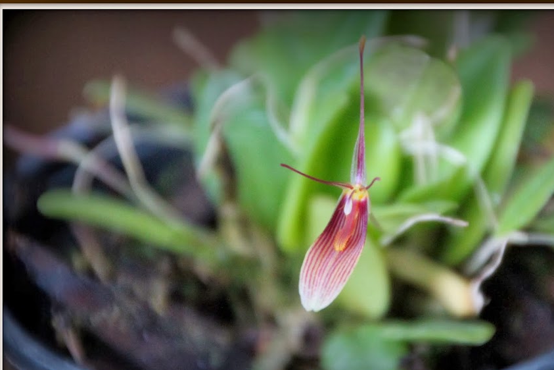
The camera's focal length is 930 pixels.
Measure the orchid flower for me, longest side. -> about 1.7 inches
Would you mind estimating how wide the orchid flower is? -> about 0.6 inches
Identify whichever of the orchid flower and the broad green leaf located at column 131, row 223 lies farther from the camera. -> the broad green leaf
